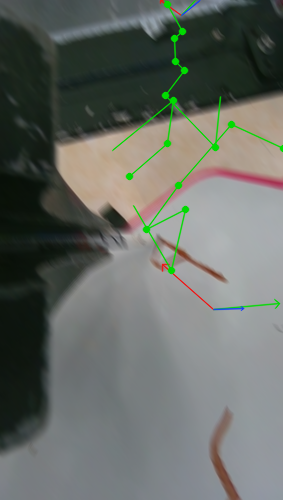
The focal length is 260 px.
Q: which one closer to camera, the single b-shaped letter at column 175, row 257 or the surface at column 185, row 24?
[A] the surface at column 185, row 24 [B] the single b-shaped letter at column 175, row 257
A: B
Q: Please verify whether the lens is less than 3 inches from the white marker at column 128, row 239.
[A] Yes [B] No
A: B
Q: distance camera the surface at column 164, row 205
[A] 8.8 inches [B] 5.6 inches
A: A
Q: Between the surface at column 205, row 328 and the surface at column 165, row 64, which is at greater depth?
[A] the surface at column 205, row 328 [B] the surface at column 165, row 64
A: B
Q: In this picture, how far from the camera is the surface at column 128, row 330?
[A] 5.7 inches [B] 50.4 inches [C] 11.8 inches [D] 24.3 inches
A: A
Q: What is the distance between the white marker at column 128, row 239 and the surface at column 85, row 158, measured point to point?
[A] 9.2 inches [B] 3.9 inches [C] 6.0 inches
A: C
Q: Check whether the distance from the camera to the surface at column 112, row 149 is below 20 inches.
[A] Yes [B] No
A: A
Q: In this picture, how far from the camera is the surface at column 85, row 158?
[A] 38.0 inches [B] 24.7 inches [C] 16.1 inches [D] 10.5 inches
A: D
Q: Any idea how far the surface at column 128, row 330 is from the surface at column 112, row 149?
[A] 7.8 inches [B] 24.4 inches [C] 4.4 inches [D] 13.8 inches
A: A
